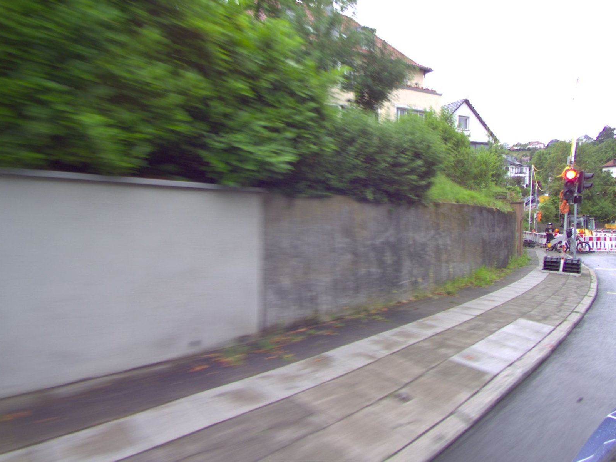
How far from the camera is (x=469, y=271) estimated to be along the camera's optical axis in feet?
29.9

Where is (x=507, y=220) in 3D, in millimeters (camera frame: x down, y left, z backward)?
(-337, -6575, -12509)

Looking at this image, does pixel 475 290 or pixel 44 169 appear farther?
pixel 475 290

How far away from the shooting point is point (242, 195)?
13.8 ft

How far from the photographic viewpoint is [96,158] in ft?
10.6

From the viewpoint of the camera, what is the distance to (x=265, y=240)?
462 cm

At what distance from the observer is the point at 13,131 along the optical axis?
2862mm

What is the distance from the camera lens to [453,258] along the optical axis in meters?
8.35

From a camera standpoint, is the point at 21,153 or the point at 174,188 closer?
the point at 21,153

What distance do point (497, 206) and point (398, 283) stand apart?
20.7ft

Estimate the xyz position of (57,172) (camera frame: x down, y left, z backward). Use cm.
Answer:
(-45, 199, -306)

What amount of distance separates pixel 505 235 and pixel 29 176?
1234 cm

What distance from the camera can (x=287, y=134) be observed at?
426 centimetres

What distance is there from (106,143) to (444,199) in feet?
22.3

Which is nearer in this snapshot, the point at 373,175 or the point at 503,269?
the point at 373,175

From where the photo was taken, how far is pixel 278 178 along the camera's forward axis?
493 cm

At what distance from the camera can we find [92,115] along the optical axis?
293 centimetres

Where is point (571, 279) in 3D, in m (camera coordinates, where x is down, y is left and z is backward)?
(1.23, -6.92, -9.93)

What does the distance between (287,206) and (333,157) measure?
4.57 feet

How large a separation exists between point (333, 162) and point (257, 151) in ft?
5.73

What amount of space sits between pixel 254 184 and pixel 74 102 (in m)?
1.96

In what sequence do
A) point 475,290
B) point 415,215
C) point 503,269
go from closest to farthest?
1. point 415,215
2. point 475,290
3. point 503,269

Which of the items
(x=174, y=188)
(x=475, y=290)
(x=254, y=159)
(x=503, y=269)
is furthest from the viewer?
(x=503, y=269)
